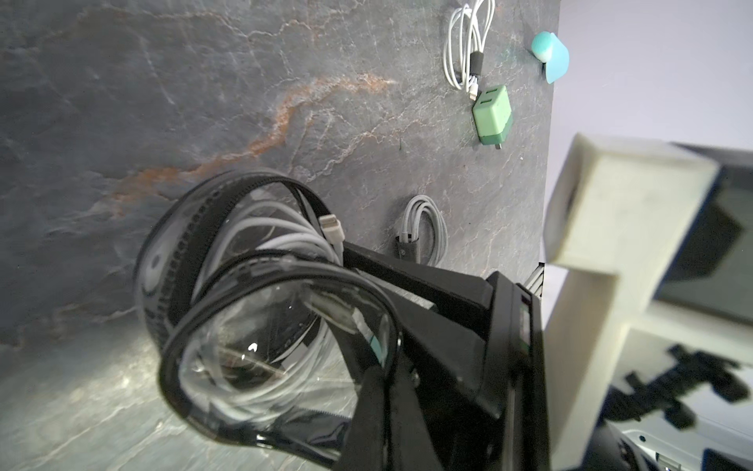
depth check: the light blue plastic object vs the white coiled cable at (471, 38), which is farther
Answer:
the light blue plastic object
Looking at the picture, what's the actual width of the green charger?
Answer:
around 42 mm
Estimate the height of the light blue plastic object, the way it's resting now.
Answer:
around 32 mm
